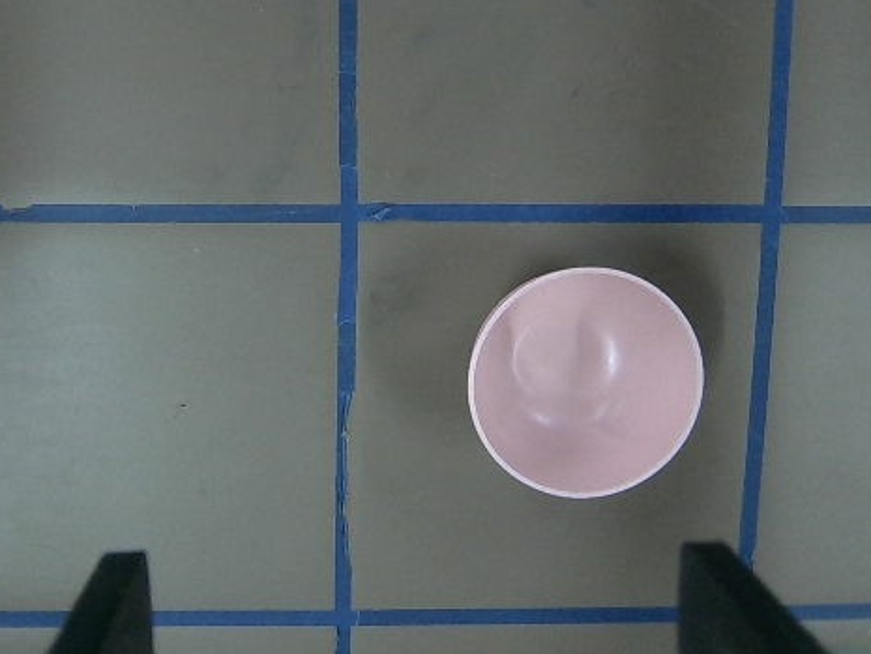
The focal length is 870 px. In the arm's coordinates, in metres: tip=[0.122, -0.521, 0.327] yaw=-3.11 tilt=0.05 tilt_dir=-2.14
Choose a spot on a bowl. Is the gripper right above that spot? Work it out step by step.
Bowl: pixel (589, 358)
Where the gripper would land: (355, 319)
Gap right in the picture ~ 0.131 m
Gap up in the picture ~ -0.025 m
Picture right, in the arm's axes = (cos(yaw), sin(yaw)) = (cos(-3.11), sin(-3.11)) = (-1.000, -0.032)
Picture up, in the arm's axes = (-sin(yaw), cos(yaw)) = (0.032, -1.000)
Move = gap right * picture right + gap up * picture up = 0.131 * (-1.000, -0.032) + (-0.025) * (0.032, -1.000) = (-0.132, 0.021) m
Goal = tip + move = (0.122, -0.521) + (-0.132, 0.021) = (-0.010, -0.500) m
Distance to move = sqrt((-0.132)**2 + 0.021**2) = 0.134 m
Lined up (within 0.02 m)? 0.134 >= 0.02, so no
